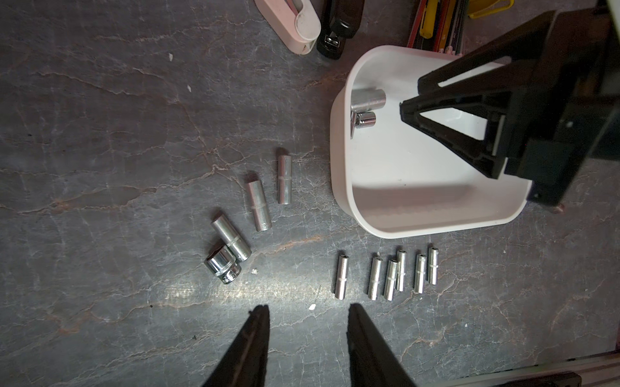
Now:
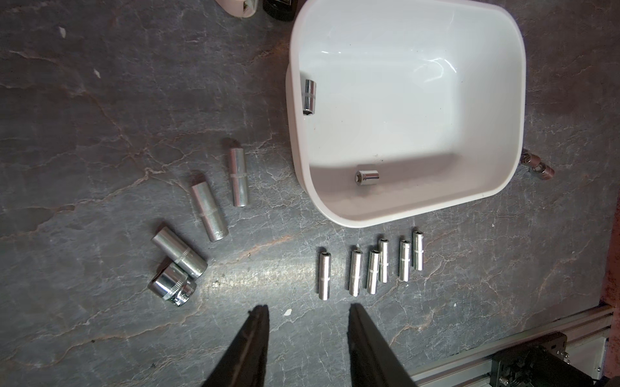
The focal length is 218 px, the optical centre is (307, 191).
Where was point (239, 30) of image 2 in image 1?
[297, 63]
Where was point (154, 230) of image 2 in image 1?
[213, 216]
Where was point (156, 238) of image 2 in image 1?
[216, 222]
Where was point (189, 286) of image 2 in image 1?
[236, 267]
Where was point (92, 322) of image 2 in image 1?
[153, 288]
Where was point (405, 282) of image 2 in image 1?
[419, 294]
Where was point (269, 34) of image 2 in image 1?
[319, 68]
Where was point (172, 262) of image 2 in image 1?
[225, 245]
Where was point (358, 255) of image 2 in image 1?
[379, 262]
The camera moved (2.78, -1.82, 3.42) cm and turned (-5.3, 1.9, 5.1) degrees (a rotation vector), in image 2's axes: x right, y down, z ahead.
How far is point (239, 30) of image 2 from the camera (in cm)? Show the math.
Match in image 1: (297, 63)
Lens distortion: small, but non-square pixels can throw off triangulation
Depth by eye ≈ 18.9 cm
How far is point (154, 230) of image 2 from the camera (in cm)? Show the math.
Match in image 1: (213, 216)
Lens distortion: small
Without the rotation = (213, 216) rotated by (5.3, -1.9, -5.1) degrees = (207, 205)
Disparity in x = 207 - 154 = 53 px
Pixels from centre = 207 - 307 = -100 px
Depth = (focal length * move right - pixels from centre * move ahead) / disparity = (218 * 2.78 - (-100) * 3.42) / 53 = (606.04 - (-342)) / 53 = 948.04 / 53 = 17.9 cm
